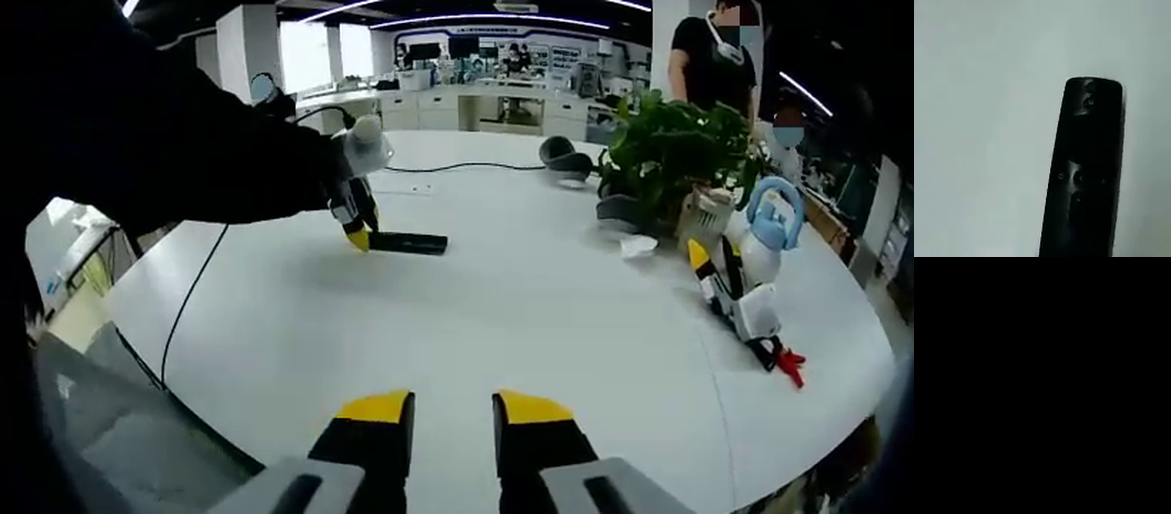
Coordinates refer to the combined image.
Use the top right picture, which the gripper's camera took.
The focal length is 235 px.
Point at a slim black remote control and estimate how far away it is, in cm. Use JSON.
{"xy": [1079, 202], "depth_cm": 12.3}
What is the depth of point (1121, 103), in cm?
14.0
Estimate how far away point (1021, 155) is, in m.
0.15
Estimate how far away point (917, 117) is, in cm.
16.0
